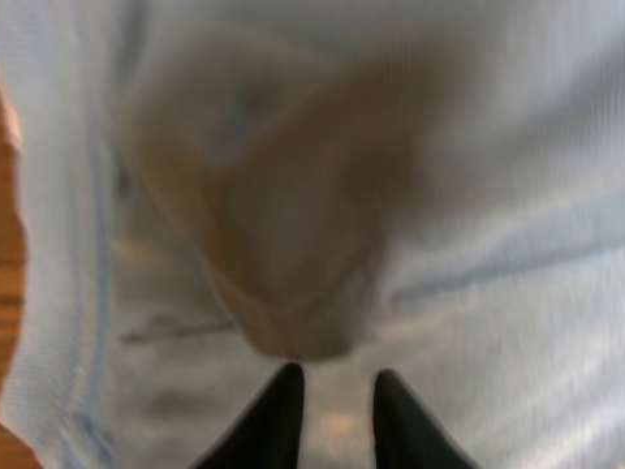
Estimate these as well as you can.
Question: Point <389, 168> is it farther from camera than point <119, 312>?
Options: Yes | No
Answer: No

Question: Estimate how far from the lens point <616, 387> is.
Options: 10.8 centimetres | 17.6 centimetres | 28.5 centimetres
Answer: 10.8 centimetres

Question: What is the distance between the camera and point <285, 184>?
Options: 45.1 centimetres | 10.1 centimetres | 21.4 centimetres
Answer: 10.1 centimetres

Question: What's the 3D distance point <389, 168> to point <245, 275>?
Options: 7.9 centimetres | 4.6 centimetres
Answer: 4.6 centimetres

Question: What margin of depth does point <171, 335> have over point <393, 95>?
Options: 1.4 centimetres | 0.6 centimetres | 2.9 centimetres
Answer: 2.9 centimetres

Question: Quick sanity check: point <245, 275> more than 6.6 centimetres out from the camera?
Options: No | Yes
Answer: Yes

